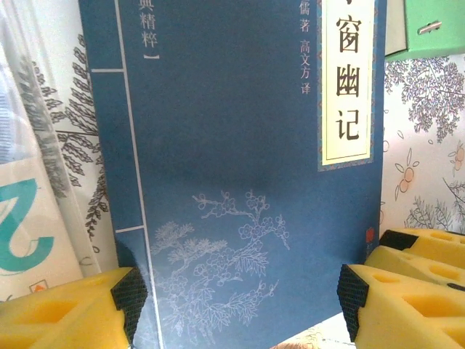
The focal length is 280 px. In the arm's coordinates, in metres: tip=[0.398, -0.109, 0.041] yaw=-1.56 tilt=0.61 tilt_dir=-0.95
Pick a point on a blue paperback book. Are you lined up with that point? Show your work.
Blue paperback book: at (232, 145)
Spot straight below the gripper: (218, 260)
Error right in the image ≈ 0.005 m
Error up in the image ≈ 0.044 m
Image right, in the arm's axes = (cos(yaw), sin(yaw)) = (cos(-1.56), sin(-1.56)) = (0.011, -1.000)
Image up, in the arm's axes = (-sin(yaw), cos(yaw)) = (1.000, 0.011)
Move = error right × image right + error up × image up = 0.005 × (0.011, -1.000) + 0.044 × (1.000, 0.011) = (0.044, -0.005) m
Goal = tip + move = (0.398, -0.109) + (0.044, -0.005) = (0.442, -0.114) m
Length of the move = √(0.044² + (-0.005)²) = 0.044 m
Lined up (within 0.02 m)? 0.044 ≥ 0.02, so no
